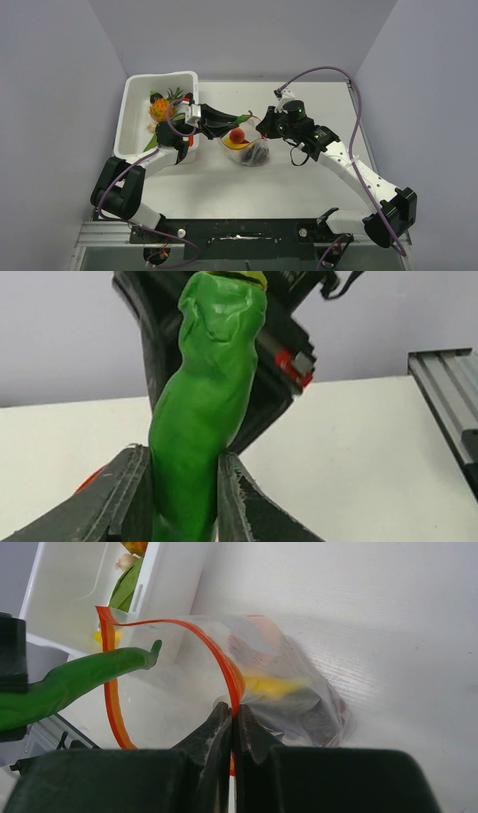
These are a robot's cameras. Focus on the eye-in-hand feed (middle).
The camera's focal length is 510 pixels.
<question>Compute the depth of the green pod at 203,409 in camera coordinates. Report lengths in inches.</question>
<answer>The green pod at 203,409 sits about 5.3 inches away.</answer>
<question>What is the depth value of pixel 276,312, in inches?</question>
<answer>The camera is 8.8 inches from pixel 276,312.</answer>
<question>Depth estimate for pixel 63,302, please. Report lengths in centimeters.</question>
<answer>Pixel 63,302 sits about 77.6 centimeters away.</answer>
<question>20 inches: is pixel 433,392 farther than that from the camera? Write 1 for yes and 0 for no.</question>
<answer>1</answer>
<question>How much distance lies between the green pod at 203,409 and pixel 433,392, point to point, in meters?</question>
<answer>0.661 meters or so.</answer>
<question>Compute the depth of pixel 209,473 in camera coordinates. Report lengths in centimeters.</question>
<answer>13.8 centimeters or so.</answer>
